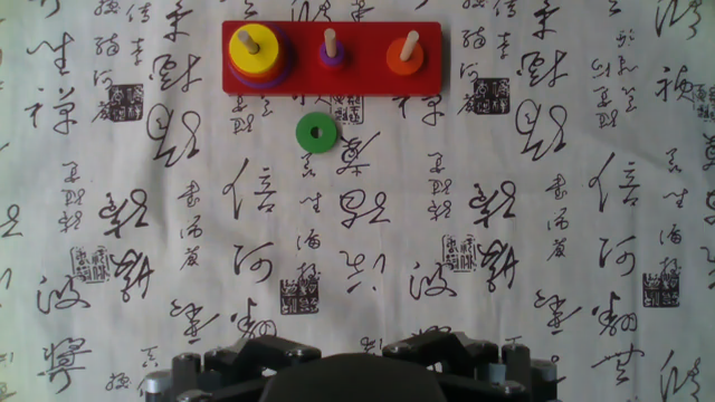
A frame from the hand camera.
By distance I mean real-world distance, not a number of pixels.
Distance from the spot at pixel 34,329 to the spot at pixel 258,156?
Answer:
Approx. 23.3 cm
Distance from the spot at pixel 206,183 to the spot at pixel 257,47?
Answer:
Approx. 12.1 cm
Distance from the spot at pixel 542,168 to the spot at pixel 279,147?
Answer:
Approx. 22.3 cm
